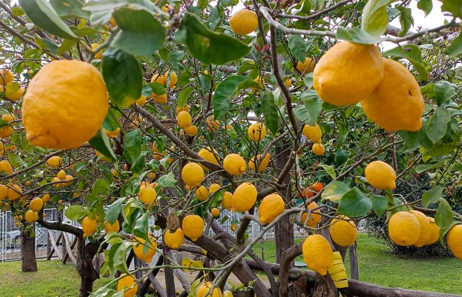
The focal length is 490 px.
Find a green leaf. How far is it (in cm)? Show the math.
Position in the image: (211, 43)
Opposite edges: (181, 24), (239, 58)
Size in the image = √((239 - 181)² + (58 - 24)²) = 67 px
Actual size ≈ 7.5 cm
Distance from the camera = focal length · actual size / size in the image = 490 · 7.5 / 67 = 54.9 cm
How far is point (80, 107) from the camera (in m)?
0.550
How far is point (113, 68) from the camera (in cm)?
58.0
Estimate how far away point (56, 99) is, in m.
0.544
